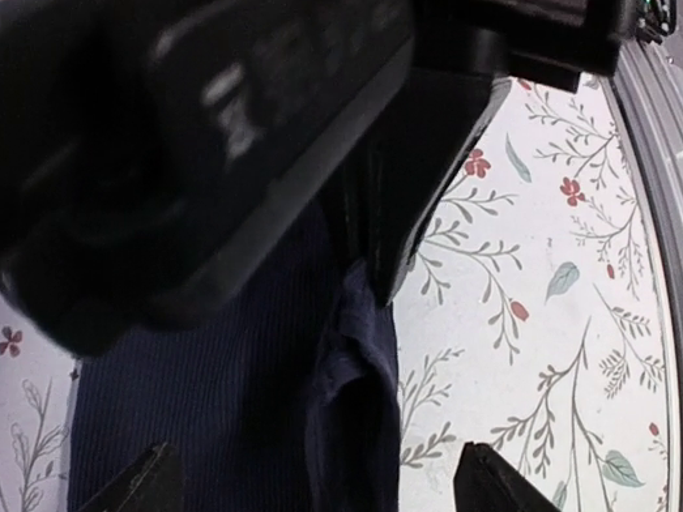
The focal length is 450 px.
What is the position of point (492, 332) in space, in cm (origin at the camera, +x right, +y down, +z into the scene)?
(6.5, 3.3, 18.2)

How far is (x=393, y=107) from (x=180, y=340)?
112mm

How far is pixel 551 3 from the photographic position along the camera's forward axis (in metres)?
0.07

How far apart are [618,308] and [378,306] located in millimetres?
153

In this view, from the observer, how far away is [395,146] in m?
0.09

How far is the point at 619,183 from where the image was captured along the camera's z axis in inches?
9.43

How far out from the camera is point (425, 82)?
0.08 meters

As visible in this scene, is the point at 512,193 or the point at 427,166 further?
the point at 512,193

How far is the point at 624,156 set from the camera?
252 mm

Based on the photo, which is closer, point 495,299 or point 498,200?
point 495,299

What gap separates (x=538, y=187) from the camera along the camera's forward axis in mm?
221

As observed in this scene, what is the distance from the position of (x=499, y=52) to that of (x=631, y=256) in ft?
0.65

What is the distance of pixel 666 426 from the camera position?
0.594 feet

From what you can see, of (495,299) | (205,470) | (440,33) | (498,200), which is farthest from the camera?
(498,200)

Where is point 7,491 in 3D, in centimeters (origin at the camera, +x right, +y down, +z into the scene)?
(-12.1, 8.8, 11.5)

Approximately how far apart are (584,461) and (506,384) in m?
0.06

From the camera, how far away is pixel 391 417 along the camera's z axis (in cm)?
12.4

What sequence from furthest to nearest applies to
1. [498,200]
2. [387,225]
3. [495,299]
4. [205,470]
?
[498,200] → [495,299] → [205,470] → [387,225]

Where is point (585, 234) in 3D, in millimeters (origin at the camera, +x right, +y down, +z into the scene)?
(132, -11, 216)

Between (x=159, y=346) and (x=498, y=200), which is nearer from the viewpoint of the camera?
(x=159, y=346)

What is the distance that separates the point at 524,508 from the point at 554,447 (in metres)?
0.12

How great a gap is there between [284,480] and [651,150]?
0.31 meters

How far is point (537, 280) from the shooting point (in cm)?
19.7
